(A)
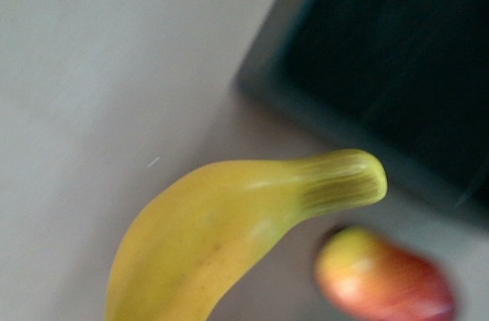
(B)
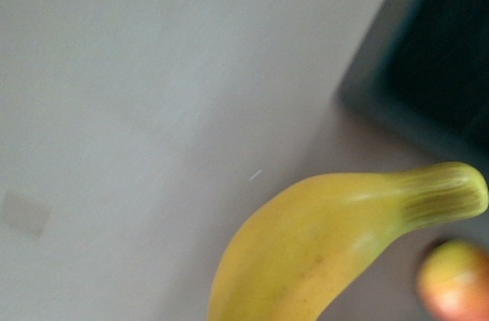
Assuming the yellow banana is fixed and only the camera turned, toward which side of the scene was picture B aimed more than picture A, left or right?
left
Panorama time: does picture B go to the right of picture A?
no
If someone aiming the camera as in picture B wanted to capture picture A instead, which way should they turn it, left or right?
right
